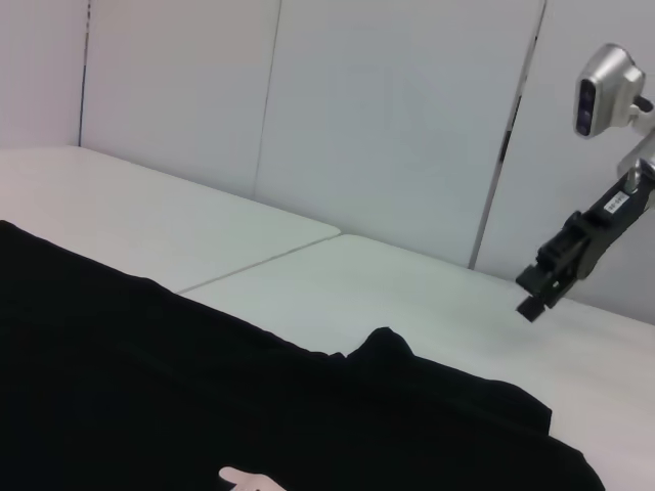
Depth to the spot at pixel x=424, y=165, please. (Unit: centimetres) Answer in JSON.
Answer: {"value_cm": 90.5}
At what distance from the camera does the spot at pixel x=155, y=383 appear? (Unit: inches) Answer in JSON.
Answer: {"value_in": 17.8}
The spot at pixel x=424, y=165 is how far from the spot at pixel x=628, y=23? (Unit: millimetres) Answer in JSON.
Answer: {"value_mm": 305}
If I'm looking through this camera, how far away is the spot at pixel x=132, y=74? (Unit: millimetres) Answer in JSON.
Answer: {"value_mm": 1126}
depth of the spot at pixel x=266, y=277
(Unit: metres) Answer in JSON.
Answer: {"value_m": 0.720}
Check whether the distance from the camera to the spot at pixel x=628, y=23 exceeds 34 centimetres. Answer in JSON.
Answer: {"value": true}
